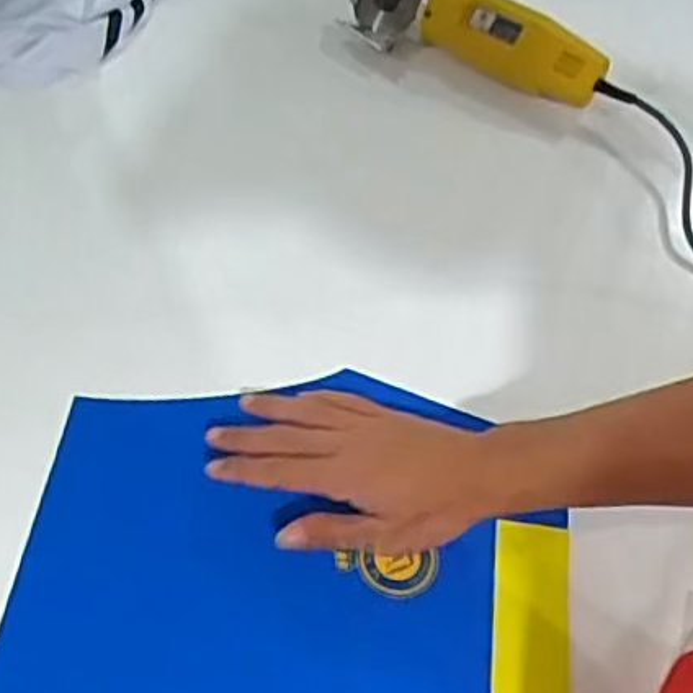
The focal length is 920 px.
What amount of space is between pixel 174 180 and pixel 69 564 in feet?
1.033

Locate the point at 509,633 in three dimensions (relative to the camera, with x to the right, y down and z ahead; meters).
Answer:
(0.099, 0.175, 0.563)

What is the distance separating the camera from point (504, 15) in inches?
31.90

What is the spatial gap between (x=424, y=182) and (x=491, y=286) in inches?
4.49

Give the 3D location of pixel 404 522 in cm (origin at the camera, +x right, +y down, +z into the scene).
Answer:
(3.4, 10.3, 53.9)

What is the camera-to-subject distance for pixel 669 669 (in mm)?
554

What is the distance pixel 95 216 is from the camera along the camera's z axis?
72.5cm

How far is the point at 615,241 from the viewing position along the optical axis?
0.733 metres

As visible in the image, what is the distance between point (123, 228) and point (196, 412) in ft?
0.556

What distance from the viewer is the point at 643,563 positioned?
58.2cm

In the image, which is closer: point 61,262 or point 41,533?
point 41,533

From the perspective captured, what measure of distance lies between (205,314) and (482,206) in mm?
252

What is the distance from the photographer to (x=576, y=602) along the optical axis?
1.880 feet

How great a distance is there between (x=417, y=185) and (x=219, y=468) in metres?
0.321

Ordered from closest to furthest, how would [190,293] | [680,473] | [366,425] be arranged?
[680,473]
[366,425]
[190,293]

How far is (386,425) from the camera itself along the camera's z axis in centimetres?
57.2

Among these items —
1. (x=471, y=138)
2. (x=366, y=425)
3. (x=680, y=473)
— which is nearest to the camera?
(x=680, y=473)

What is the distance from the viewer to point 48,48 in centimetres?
83.3

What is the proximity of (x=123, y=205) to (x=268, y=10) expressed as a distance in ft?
1.052

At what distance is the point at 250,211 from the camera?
0.723 metres

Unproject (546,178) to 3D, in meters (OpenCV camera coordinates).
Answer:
(0.167, -0.141, 0.787)

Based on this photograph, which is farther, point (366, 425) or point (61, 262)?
point (61, 262)

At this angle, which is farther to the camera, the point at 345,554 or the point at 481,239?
the point at 481,239
